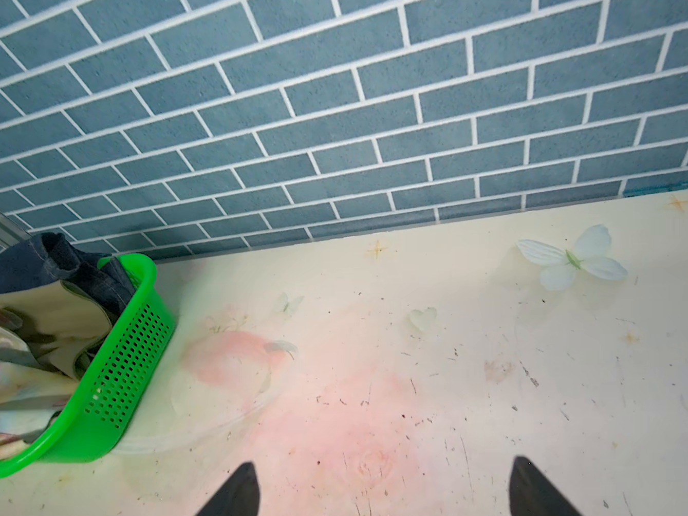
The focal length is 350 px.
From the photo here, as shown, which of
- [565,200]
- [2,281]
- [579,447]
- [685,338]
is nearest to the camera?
[579,447]

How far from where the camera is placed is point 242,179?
547 millimetres

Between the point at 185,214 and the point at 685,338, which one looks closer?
the point at 685,338

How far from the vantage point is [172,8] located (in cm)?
39.7

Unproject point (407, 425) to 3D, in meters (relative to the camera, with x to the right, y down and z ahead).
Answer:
(0.065, 0.158, 0.337)

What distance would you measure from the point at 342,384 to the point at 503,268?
23.6 centimetres

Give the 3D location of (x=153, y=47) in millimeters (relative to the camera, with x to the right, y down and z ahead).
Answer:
(-211, -221, 429)

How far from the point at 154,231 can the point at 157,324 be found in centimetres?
22.6

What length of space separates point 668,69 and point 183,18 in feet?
1.682

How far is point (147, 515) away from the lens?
37.3 cm

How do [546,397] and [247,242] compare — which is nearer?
[546,397]

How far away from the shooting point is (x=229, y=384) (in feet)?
1.464

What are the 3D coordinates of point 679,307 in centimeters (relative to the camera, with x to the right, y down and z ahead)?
(33.8, 4.6, 31.6)

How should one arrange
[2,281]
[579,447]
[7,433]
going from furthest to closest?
1. [2,281]
2. [7,433]
3. [579,447]

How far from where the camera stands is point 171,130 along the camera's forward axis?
50.6 cm

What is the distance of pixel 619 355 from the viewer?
0.307 meters

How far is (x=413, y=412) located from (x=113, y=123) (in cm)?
52.4

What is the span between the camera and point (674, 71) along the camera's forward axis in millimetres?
341

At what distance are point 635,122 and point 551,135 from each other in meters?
0.090

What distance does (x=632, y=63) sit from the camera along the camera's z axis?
344 mm

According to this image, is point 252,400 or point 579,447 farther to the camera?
point 252,400

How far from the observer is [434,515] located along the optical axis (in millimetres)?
281

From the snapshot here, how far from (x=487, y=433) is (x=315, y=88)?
39.6 cm
